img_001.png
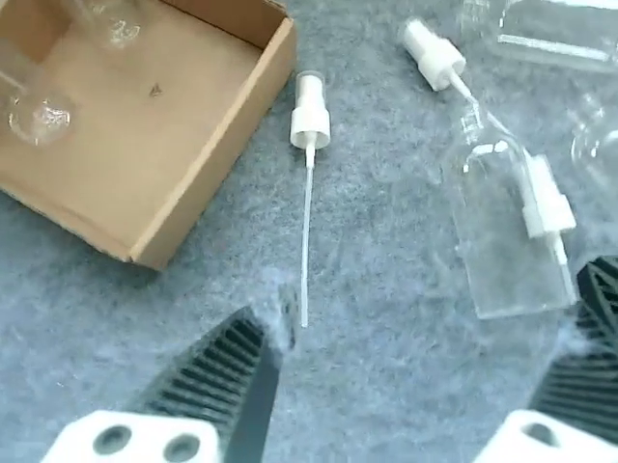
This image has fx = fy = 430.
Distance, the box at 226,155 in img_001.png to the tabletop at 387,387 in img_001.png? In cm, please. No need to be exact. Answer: 15 cm.
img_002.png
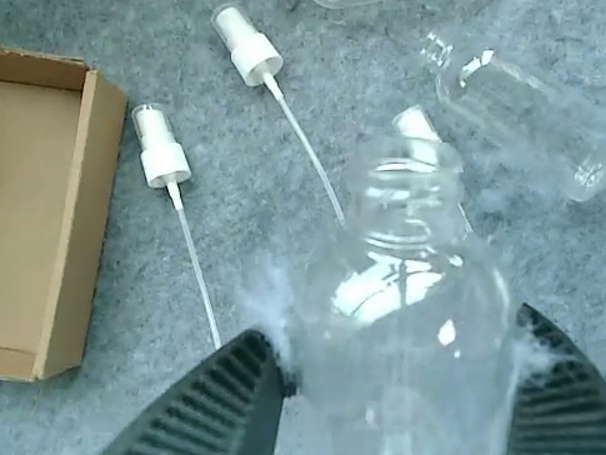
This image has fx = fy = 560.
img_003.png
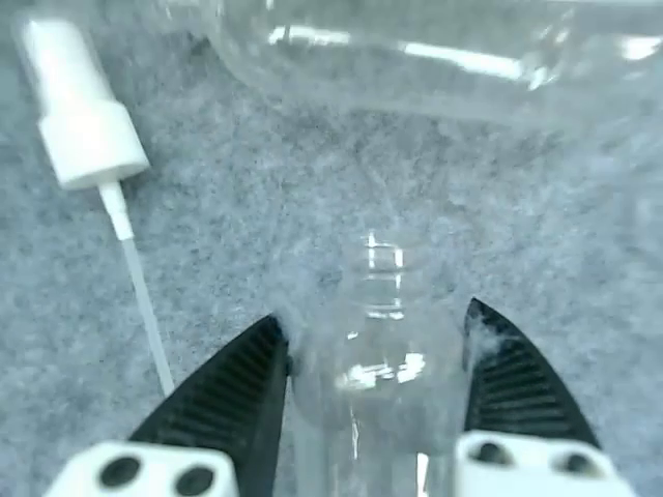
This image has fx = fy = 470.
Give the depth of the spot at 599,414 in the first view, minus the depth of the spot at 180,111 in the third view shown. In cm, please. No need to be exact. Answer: -6 cm.
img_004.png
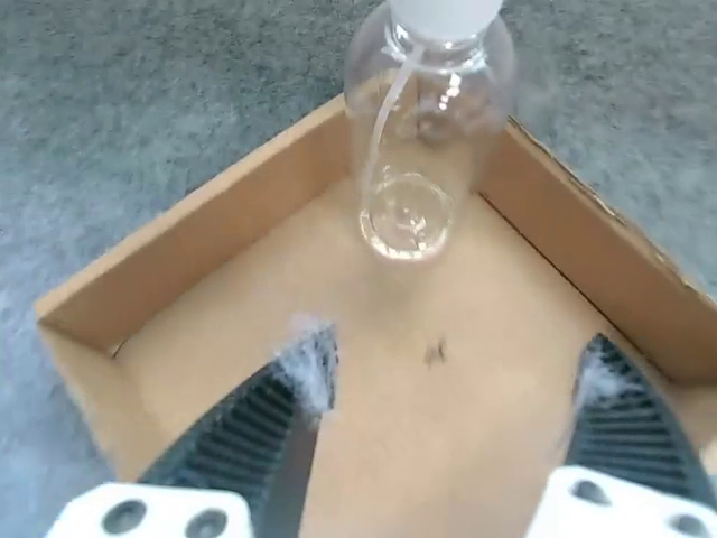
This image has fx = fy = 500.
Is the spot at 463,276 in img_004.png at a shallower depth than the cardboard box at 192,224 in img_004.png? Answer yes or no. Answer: No.
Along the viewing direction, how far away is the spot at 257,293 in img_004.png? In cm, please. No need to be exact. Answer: 19 cm.
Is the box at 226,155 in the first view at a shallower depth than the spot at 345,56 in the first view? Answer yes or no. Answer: Yes.
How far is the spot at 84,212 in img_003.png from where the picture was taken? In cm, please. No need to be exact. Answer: 14 cm.
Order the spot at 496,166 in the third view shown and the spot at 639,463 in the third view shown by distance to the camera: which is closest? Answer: The spot at 496,166 in the third view shown.
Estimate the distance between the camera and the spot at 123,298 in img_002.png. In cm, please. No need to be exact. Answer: 31 cm.
